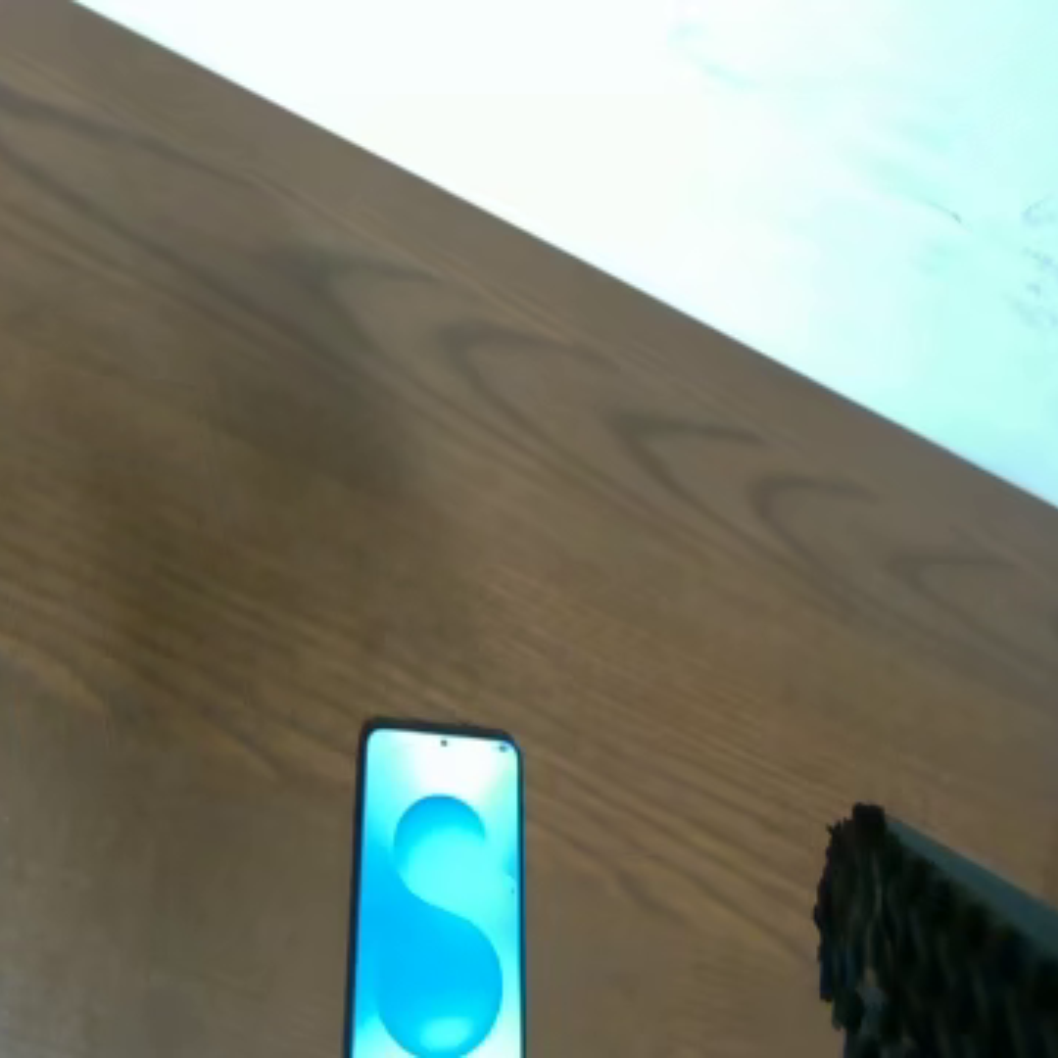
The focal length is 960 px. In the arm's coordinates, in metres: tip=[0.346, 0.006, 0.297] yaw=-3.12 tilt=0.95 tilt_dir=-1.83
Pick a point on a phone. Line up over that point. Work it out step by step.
Phone: at (433, 950)
Spot straight below the gripper: (91, 943)
Gap right in the picture ≈ 0.135 m
Gap up in the picture ≈ -0.001 m
Picture right, in the arm's axes = (cos(yaw), sin(yaw)) = (cos(-3.12), sin(-3.12)) = (-1.000, -0.022)
Picture up, in the arm's axes = (-sin(yaw), cos(yaw)) = (0.022, -1.000)
Move = gap right × picture right + gap up × picture up = 0.135 × (-1.000, -0.022) + (-0.001) × (0.022, -1.000) = (-0.135, -0.002) m
New position = tip + move = (0.346, 0.006) + (-0.135, -0.002) = (0.211, 0.004) m
Distance to move = √((-0.135)² + (-0.002)²) = 0.135 m
Lined up before moving (within 0.02 m)? 0.135 ≥ 0.02, so no
